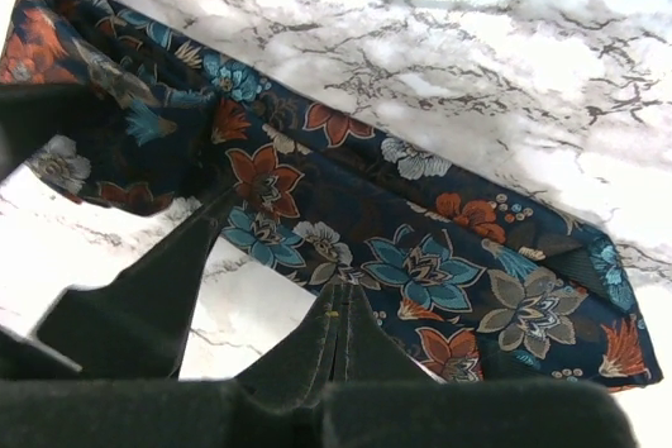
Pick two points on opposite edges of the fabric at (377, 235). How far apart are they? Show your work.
Real size ≈ 25.7 cm
Edges: (2, 58), (660, 369)
Size in the image = √((660 - 2)² + (369 - 58)²) = 728 px
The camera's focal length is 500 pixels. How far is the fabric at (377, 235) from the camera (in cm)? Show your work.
Depth = focal length × real size / size in the image = 500 × 25.7 / 728 = 17.7 cm
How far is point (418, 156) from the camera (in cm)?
17.3
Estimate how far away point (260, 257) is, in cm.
21.0
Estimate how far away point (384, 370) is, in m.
0.085
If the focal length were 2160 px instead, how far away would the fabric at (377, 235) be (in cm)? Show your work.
Depth = focal length × real size / size in the image = 2160 × 25.7 / 728 = 76.3 cm
